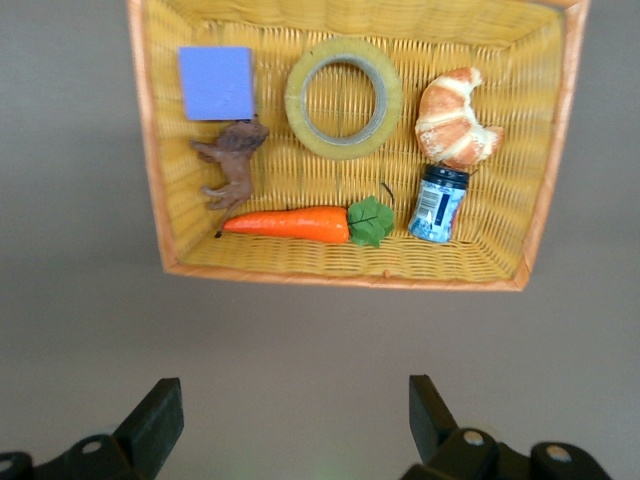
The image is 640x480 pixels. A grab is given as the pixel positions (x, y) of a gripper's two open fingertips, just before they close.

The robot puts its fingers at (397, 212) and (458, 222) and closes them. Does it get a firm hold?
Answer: Yes

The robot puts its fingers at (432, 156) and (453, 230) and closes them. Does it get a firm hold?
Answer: No

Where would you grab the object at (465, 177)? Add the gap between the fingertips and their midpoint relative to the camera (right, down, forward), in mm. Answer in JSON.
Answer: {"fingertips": [[403, 197], [462, 205]], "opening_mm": 69, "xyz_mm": [125, -45, 434]}

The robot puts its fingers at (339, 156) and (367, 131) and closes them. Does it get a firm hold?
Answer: No

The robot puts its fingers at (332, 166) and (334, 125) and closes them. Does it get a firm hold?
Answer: Yes

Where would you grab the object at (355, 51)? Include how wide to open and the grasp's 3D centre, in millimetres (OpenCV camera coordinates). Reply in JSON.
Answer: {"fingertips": [[345, 126], [351, 166]], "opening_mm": 42, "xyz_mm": [28, -100, 409]}

